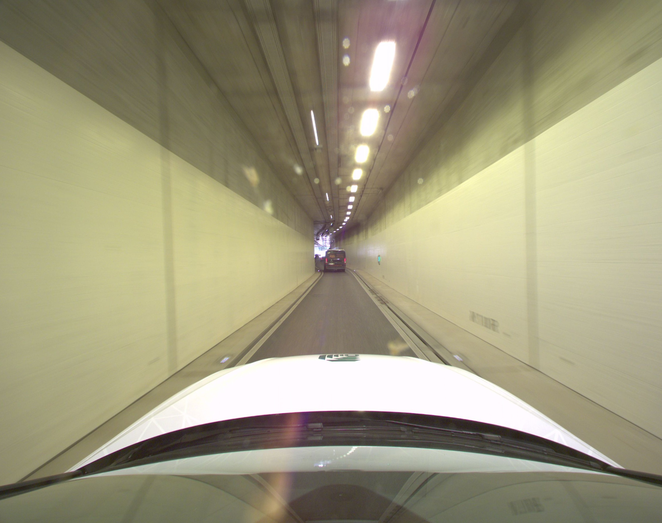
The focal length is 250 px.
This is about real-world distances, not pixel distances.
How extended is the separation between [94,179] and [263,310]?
5.49 metres

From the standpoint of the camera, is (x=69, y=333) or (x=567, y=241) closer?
(x=69, y=333)

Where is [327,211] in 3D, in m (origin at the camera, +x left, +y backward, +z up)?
(0.62, -18.26, 3.51)

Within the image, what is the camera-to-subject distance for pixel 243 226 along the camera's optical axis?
6.06 metres

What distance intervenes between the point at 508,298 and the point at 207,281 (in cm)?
489

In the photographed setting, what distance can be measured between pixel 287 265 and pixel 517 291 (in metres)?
8.83

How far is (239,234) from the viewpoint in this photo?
5.72 m

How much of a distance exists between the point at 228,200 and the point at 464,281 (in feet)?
17.0

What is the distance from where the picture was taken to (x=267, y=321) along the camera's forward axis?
6178mm

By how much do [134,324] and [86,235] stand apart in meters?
1.06

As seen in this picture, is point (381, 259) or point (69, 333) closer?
point (69, 333)

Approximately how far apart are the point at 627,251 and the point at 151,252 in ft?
16.1

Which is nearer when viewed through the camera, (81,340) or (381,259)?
(81,340)

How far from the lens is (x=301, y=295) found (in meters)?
10.5

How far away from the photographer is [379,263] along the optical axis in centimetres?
1571

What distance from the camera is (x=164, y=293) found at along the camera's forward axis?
10.6ft

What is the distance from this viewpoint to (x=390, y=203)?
12.0 m

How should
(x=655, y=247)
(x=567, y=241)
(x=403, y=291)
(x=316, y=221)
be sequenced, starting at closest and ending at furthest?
(x=655, y=247) → (x=567, y=241) → (x=403, y=291) → (x=316, y=221)

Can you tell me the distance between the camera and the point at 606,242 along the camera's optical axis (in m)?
2.37

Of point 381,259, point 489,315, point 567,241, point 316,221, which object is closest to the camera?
point 567,241

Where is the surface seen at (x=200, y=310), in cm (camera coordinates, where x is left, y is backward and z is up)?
(221, -404, -81)

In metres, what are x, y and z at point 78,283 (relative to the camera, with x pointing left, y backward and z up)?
(2.26, -2.18, -0.20)

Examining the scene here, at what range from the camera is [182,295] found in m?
3.62
